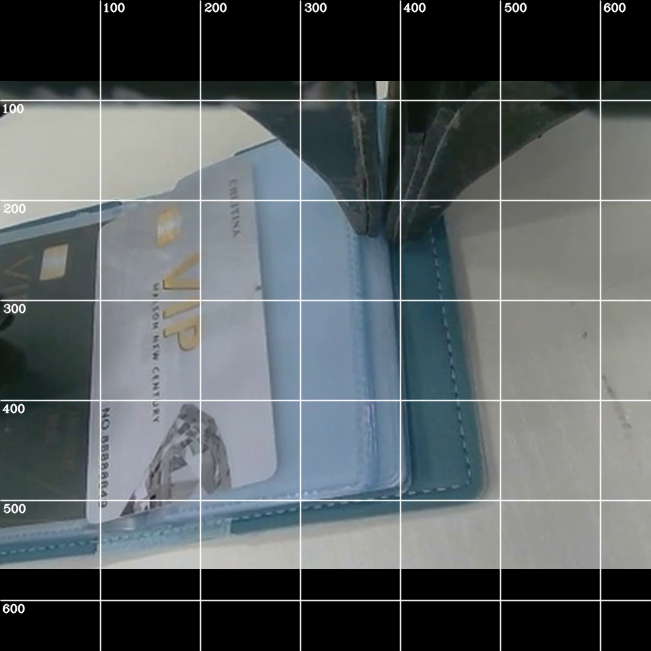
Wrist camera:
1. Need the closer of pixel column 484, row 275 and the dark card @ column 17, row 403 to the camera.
Pixel column 484, row 275
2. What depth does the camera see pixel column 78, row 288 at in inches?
Approx. 7.2 inches
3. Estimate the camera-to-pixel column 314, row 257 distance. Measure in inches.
Approx. 5.9 inches
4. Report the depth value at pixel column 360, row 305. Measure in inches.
Approx. 5.6 inches
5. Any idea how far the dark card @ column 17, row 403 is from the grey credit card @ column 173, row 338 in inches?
Approx. 2.0 inches
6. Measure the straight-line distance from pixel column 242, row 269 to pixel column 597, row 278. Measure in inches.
Approx. 3.2 inches
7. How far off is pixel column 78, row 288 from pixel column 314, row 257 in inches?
Approx. 2.9 inches
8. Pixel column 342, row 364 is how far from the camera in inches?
Approx. 5.5 inches
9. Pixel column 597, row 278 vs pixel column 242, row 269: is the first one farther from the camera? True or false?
False
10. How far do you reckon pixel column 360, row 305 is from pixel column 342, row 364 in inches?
Approx. 0.5 inches
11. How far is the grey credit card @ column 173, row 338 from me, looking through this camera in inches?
Approx. 6.4 inches
